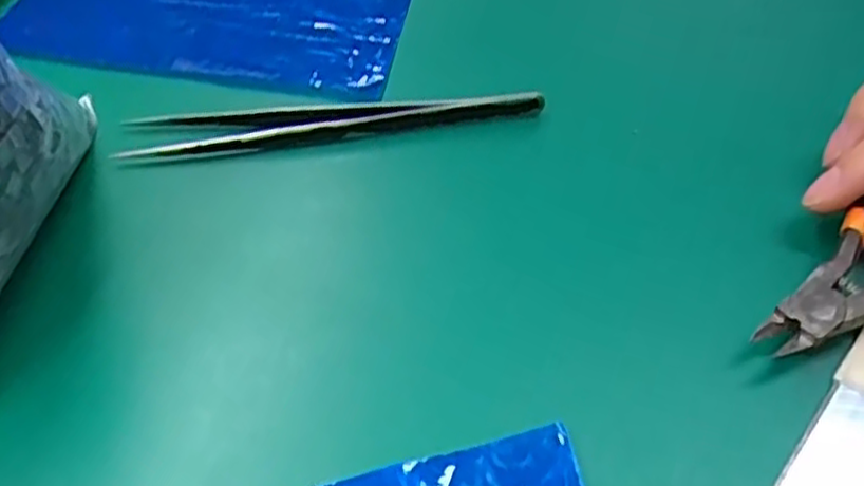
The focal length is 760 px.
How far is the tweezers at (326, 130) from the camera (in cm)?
23.6
